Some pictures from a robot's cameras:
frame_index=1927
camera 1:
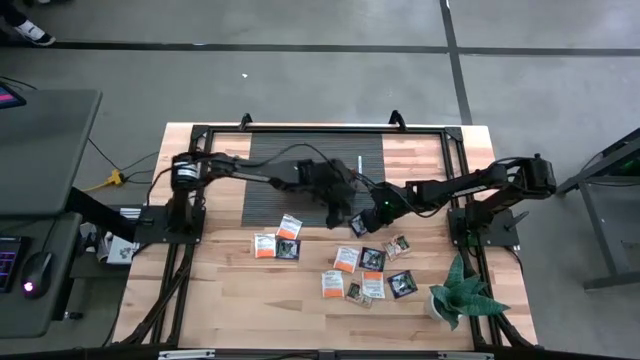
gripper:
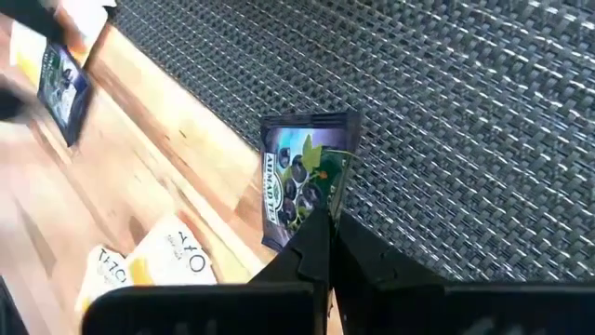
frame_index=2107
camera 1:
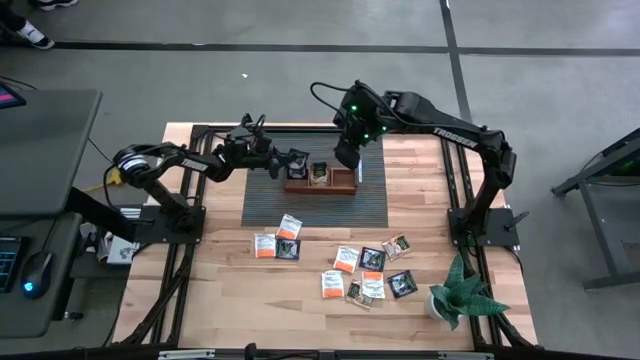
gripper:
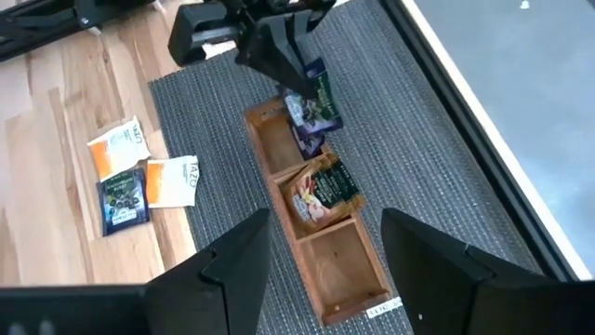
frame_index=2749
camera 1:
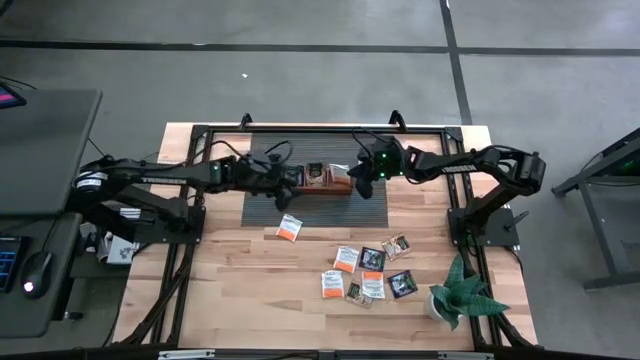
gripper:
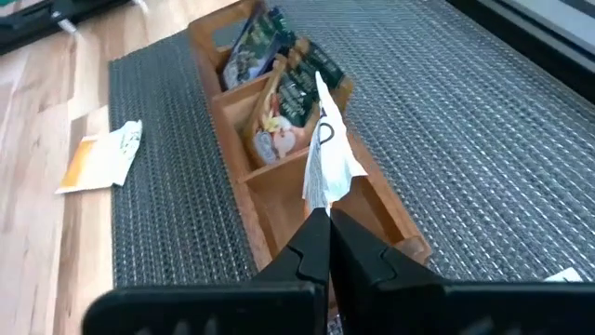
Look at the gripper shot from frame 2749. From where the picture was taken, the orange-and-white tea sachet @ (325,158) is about 12 centimetres away.
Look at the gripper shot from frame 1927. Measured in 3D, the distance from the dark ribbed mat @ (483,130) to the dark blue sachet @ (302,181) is 7 centimetres.
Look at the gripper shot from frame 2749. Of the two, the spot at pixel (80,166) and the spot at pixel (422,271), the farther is the spot at pixel (80,166).
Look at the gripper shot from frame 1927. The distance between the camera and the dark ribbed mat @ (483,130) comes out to 10 centimetres.
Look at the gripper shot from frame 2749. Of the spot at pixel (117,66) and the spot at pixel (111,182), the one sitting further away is the spot at pixel (117,66).
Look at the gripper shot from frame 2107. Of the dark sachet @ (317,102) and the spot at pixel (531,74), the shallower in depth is the dark sachet @ (317,102).
